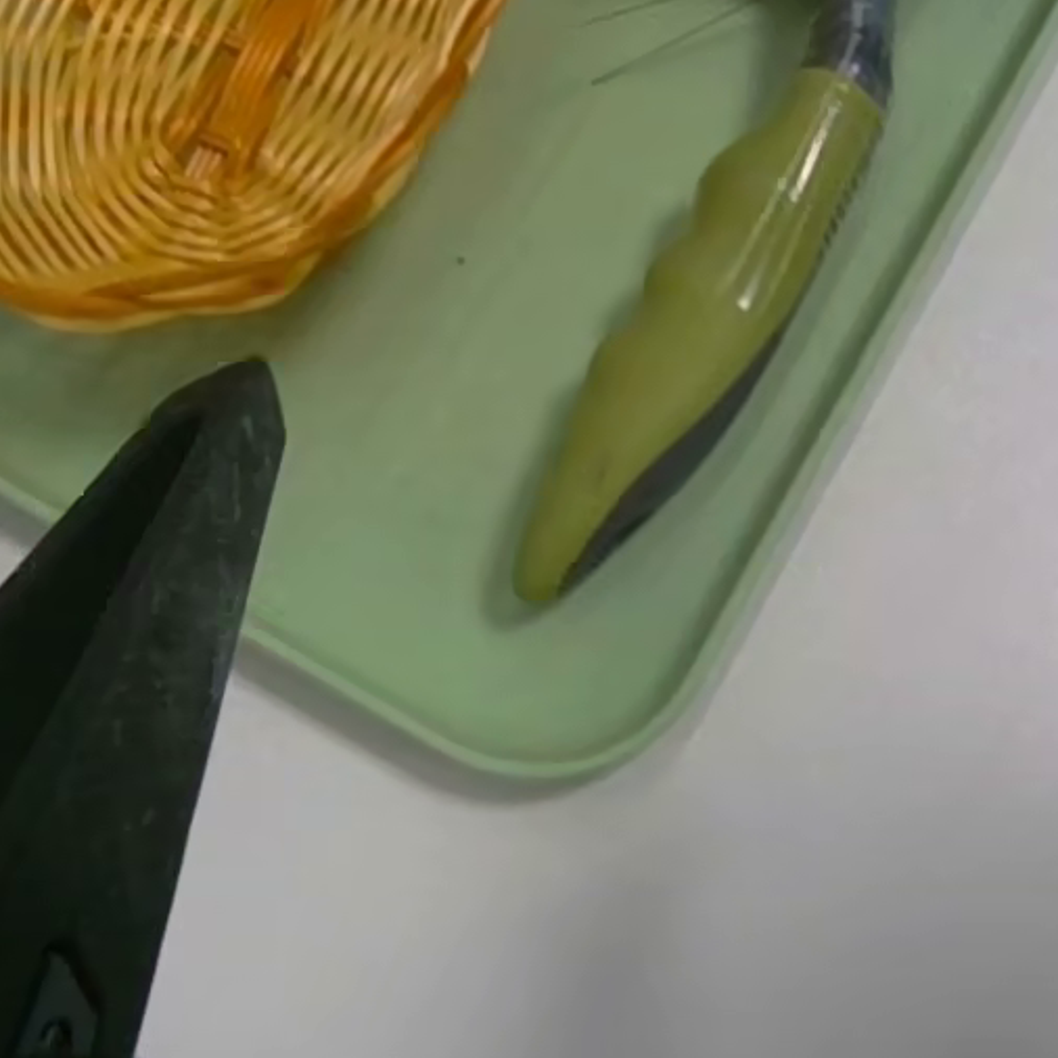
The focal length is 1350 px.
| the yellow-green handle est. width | 26 millimeters |
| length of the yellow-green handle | 115 millimeters |
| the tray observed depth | 276 millimeters |
